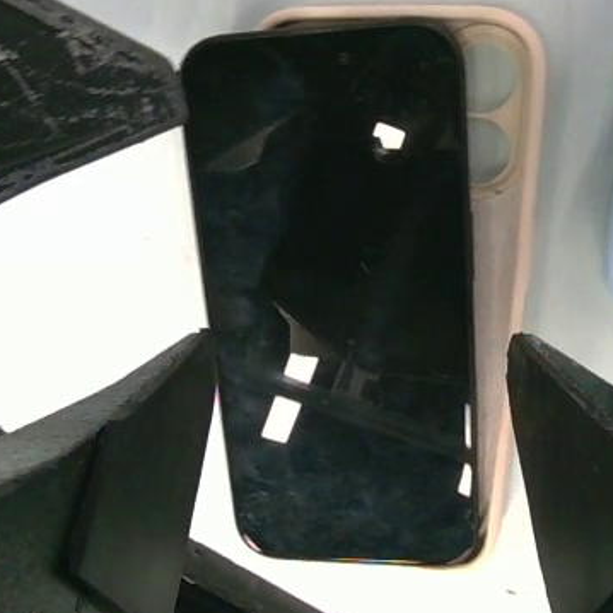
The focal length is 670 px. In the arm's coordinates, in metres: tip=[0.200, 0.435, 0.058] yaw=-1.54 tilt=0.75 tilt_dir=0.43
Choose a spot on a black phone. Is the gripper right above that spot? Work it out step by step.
Black phone: pixel (333, 287)
Going straight down, the gripper lands at: (396, 318)
Gap right in the image ≈ -0.017 m
Gap up in the image ≈ 0.008 m
Image right, in the arm's axes = (cos(yaw), sin(yaw)) = (cos(-1.54), sin(-1.54)) = (0.031, -1.000)
Image up, in the arm's axes = (-sin(yaw), cos(yaw)) = (1.000, 0.031)
Move = gap right × image right + gap up × image up = -0.017 × (0.031, -1.000) + 0.008 × (1.000, 0.031) = (0.007, 0.017) m
Target = tip + move = (0.200, 0.435) + (0.007, 0.017) = (0.207, 0.452) m
Distance to move = √(0.007² + 0.017²) = 0.018 m
Lined up (within 0.02 m)? 0.018 < 0.02, so yes
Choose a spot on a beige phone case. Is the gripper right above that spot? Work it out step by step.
Beige phone case: pixel (504, 185)
Going straight down, the gripper lands at: (396, 318)
Gap right in the image ≈ 0.024 m
Gap up in the image ≈ 0.034 m
Image right, in the arm's axes = (cos(yaw), sin(yaw)) = (cos(-1.54), sin(-1.54)) = (0.031, -1.000)
Image up, in the arm's axes = (-sin(yaw), cos(yaw)) = (1.000, 0.031)
Move = gap right × image right + gap up × image up = 0.024 × (0.031, -1.000) + 0.034 × (1.000, 0.031) = (0.035, -0.023) m
Target = tip + move = (0.200, 0.435) + (0.035, -0.023) = (0.235, 0.412) m
Distance to move = √(0.035² + (-0.023)²) = 0.042 m
Lined up (within 0.02 m)? 0.042 ≥ 0.02, so no
